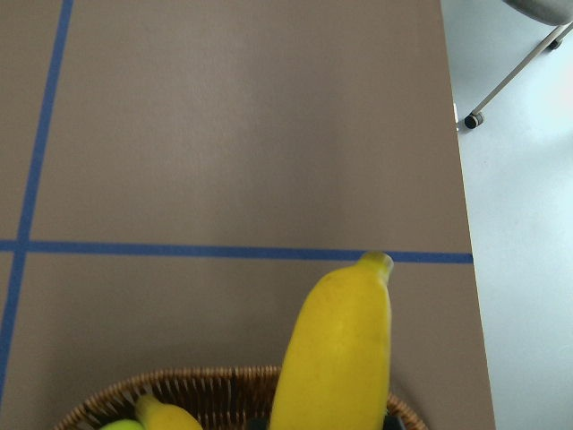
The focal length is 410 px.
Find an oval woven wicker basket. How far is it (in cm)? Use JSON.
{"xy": [224, 398], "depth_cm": 31.0}
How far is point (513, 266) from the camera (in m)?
1.275
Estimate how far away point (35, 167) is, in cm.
36.3
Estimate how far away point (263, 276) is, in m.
0.361
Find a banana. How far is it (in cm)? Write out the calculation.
Pixel: (333, 384)
Endpoints: (290, 339), (390, 343)
Size in the image = sqrt((390 - 290)^2 + (343 - 339)^2) = 100 px
True size: about 3.4 cm
Depth = focal length * true size / size in the image = 410 * 3.4 / 100 = 13.9 cm
